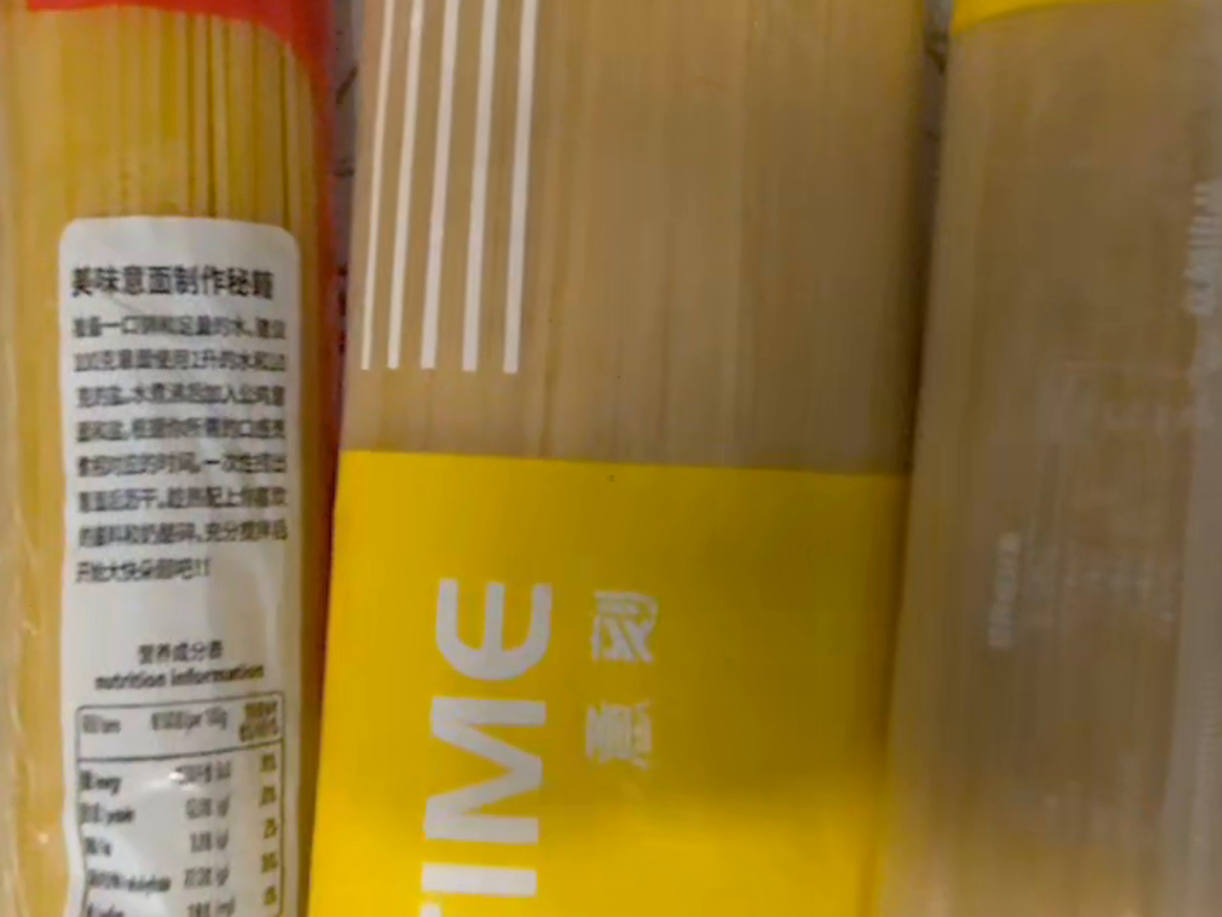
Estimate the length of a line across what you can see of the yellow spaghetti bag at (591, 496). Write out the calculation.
Physical size ≈ 7.9 cm
Endpoints: (339, 483), (898, 513)
Size in pixels = √((898 - 339)² + (513 - 483)²) = 560 px
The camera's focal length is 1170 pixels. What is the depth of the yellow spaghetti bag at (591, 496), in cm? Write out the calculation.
Depth = focal length · physical size / size in pixels = 1170 · 7.9 / 560 = 16.5 cm
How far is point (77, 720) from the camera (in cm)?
16.1
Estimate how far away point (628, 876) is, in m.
0.158
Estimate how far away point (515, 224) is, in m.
0.164
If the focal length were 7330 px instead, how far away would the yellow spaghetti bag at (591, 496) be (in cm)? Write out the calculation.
Depth = focal length · physical size / size in pixels = 7330 · 7.9 / 560 = 103.4 cm
